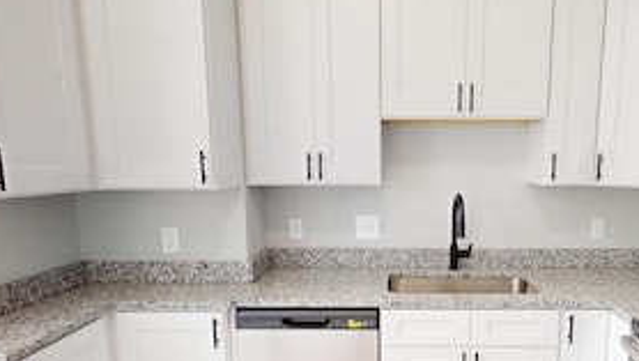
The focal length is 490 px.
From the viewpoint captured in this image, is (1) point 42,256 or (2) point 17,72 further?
(1) point 42,256

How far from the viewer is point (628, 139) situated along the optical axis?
2.08m

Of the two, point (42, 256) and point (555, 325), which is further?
point (42, 256)

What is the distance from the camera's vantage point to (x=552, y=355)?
1.96 metres

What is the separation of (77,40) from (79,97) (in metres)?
0.23

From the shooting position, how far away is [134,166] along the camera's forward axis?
2.30m

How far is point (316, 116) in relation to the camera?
2.42 m

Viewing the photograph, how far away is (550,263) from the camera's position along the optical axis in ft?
8.22

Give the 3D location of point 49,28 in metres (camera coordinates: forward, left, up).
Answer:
(2.10, 0.96, 0.54)

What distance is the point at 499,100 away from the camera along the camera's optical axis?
89.6 inches

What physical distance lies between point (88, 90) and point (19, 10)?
0.39m

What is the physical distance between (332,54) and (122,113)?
943 mm

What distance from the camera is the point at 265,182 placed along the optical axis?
8.15 ft

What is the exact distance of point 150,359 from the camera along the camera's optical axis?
2219 millimetres

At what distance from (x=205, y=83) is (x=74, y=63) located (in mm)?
509

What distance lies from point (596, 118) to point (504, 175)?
1.79 feet

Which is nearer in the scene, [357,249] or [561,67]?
[561,67]

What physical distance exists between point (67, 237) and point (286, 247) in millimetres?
1033

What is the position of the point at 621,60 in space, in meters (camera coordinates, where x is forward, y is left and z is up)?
(2.09, -1.37, 0.53)

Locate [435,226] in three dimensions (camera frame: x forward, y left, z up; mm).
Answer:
(2613, -665, -265)

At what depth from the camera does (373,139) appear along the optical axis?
7.81 feet
